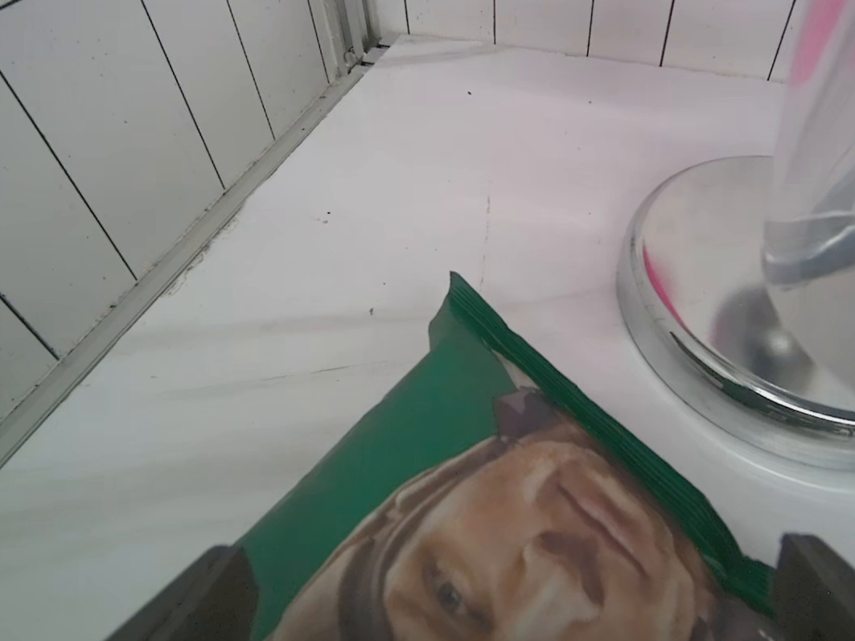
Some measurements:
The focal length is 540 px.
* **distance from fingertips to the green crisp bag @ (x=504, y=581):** 2 cm
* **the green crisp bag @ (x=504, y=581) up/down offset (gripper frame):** down 2 cm
